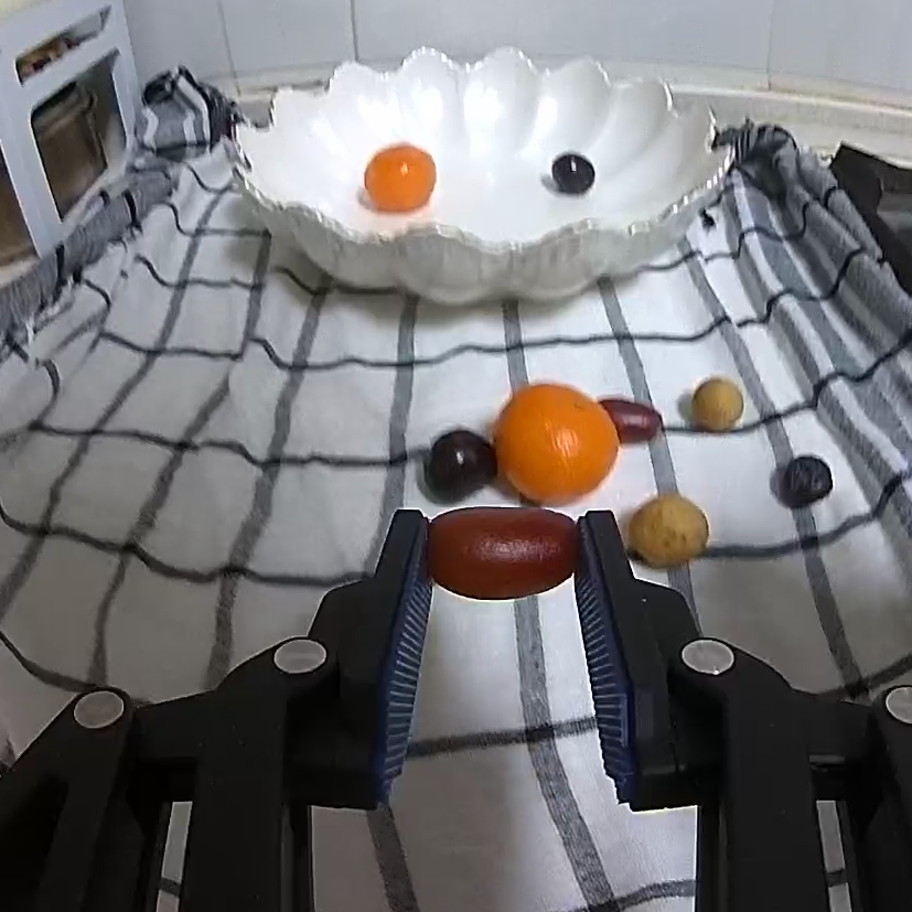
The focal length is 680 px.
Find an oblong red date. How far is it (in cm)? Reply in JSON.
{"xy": [503, 553], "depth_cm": 10.9}
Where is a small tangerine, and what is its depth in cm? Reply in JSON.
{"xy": [398, 175], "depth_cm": 38.9}
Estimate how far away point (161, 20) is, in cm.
45.3
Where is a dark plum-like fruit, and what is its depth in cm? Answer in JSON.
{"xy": [458, 462], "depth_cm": 24.3}
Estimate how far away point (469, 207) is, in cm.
41.2
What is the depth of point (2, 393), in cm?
28.9
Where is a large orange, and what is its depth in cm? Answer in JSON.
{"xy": [556, 440], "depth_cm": 23.5}
